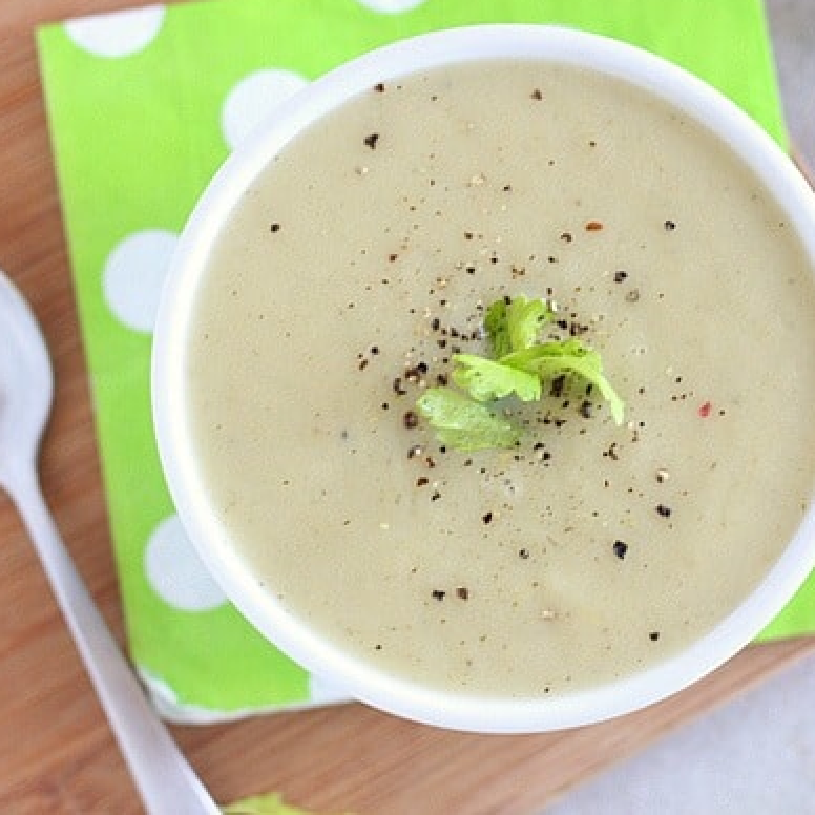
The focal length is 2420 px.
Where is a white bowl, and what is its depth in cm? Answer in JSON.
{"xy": [694, 108], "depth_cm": 45.6}
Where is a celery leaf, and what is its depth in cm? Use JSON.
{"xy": [465, 421], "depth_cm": 44.5}
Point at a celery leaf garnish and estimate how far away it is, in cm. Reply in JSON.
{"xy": [509, 377], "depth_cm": 43.9}
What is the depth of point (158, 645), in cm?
51.6
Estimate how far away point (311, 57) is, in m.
0.516
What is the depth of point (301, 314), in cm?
45.4
